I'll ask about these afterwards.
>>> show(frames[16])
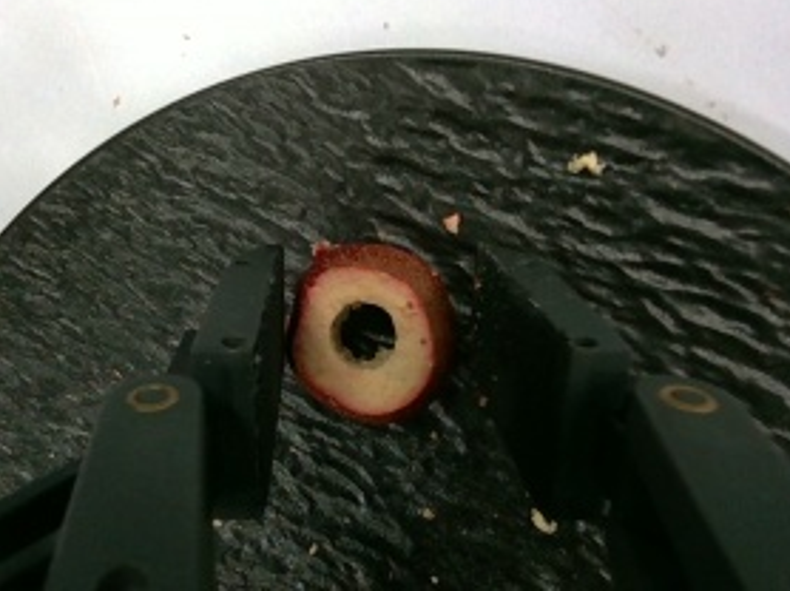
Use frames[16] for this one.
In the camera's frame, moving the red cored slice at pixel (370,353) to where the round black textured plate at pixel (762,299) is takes 64 millimeters right, 8 millimeters up and 2 millimeters forward.
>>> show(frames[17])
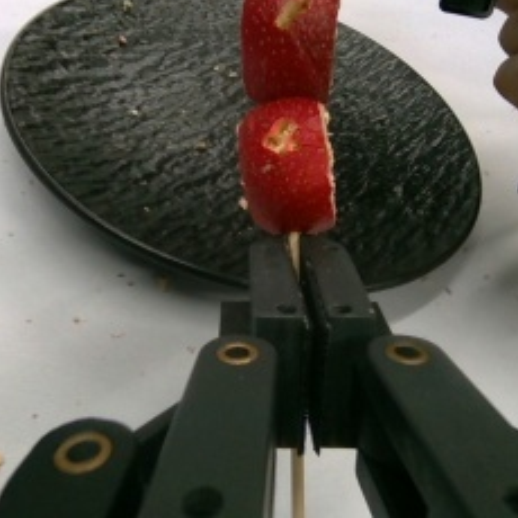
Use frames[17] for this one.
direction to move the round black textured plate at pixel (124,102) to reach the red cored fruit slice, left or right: right
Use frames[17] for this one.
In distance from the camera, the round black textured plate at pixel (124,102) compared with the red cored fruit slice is farther.
